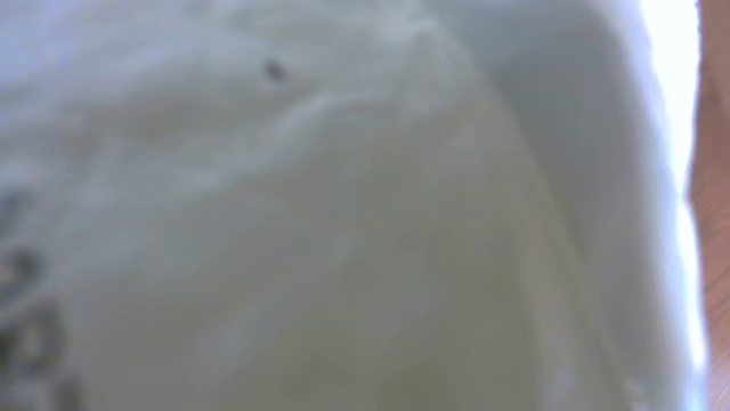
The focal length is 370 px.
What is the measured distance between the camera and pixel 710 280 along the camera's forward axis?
51.1 centimetres

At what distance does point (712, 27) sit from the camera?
1.856ft
